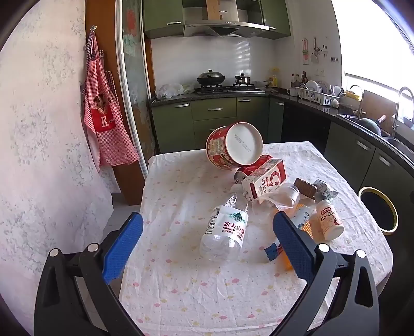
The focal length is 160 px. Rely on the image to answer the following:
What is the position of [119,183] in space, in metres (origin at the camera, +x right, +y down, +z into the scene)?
(-0.708, 0.113, 1.175)

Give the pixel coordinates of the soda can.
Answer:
(254, 168)

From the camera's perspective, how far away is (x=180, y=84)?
178.4 cm

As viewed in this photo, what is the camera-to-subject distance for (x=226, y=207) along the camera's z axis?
10.93 inches

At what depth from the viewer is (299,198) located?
0.275 meters

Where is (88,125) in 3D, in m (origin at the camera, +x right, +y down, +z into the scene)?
(-0.739, -0.286, 0.773)

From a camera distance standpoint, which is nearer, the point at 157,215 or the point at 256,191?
the point at 256,191

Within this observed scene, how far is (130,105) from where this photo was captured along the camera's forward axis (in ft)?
2.820

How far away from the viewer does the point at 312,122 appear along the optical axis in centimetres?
99.5

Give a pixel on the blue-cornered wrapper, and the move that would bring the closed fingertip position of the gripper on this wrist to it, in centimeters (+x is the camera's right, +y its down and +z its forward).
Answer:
[271, 251], offset (10.8, 9.8, 8.8)

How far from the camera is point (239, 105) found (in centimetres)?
155.2

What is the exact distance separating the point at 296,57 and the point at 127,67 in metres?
1.891

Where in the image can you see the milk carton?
[265, 182]

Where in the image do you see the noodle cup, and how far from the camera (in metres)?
(234, 145), 0.364 metres

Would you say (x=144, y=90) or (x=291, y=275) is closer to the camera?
(x=291, y=275)

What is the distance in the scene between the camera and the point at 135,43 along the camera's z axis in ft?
3.136

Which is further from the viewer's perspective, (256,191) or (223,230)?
(256,191)

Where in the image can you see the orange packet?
[307,228]

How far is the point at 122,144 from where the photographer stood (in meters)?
0.917

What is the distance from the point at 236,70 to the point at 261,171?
2.003 meters

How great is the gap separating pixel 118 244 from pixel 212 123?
1.639 meters

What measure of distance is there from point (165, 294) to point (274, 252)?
0.189m
